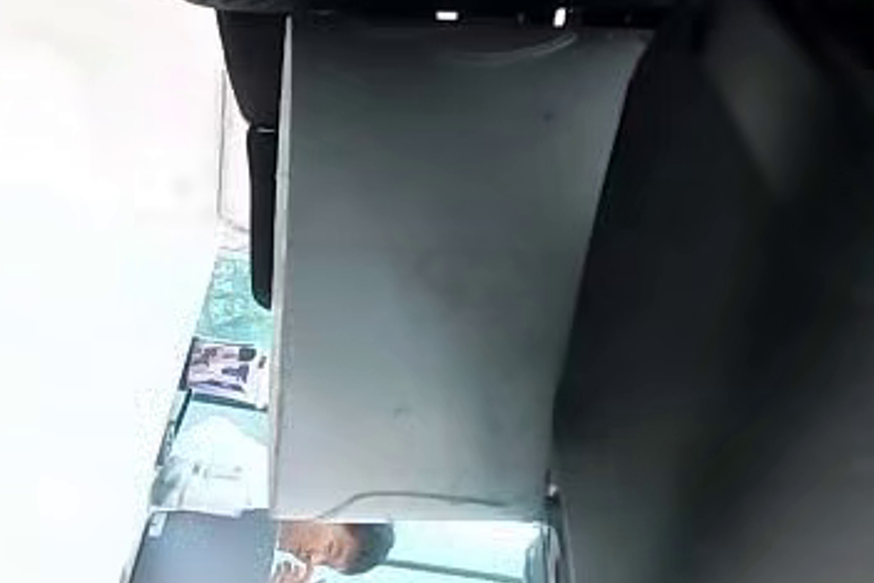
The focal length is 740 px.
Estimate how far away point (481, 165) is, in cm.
8.5
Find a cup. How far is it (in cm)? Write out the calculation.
Location: (424, 267)
Opposite edges: (443, 516), (464, 26)
Size in pixels = sqrt((464 - 443)**2 + (516 - 26)**2) = 490 px
Actual size ~ 6.0 cm
Distance = focal length * actual size / size in pixels = 740 * 6.0 / 490 = 9.1 cm
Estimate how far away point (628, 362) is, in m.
0.067
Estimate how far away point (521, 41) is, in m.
0.084
